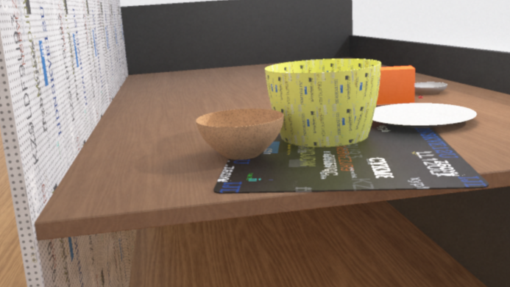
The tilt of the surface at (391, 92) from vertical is 0 deg.
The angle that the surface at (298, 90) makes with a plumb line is 5 deg.
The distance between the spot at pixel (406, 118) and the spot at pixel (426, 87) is 16 in.
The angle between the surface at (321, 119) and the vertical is 13 deg.
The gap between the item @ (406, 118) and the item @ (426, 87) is 8 in.
